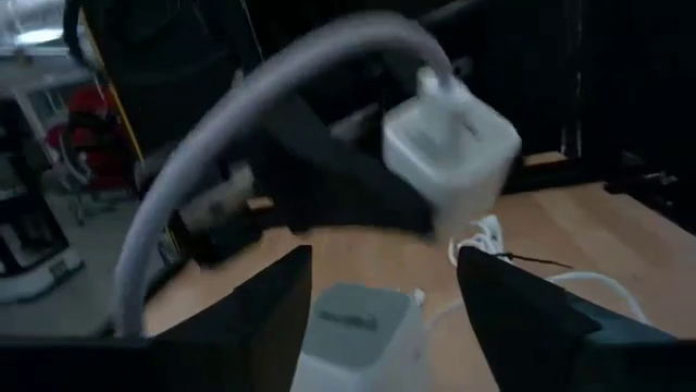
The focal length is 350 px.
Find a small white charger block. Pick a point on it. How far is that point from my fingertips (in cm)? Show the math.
Where the fingertips would meet: at (383, 261), depth ~ 11.0 cm
Small white charger block: at (452, 143), depth ~ 9.9 cm
Ahead = object depth - fingertip depth = 9.9 - 11.0 = -1.1 cm
Right of the fingertips ~ 1.9 cm
Down from the fingertips ~ -3.5 cm
Total distance = sqrt(ahead**2 + right**2 + down**2) = sqrt((-1.1)**2 + 1.9**2 + (-3.5)**2) = 4.1 cm
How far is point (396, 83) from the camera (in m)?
0.158
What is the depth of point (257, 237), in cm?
17.0
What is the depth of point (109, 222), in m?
3.736
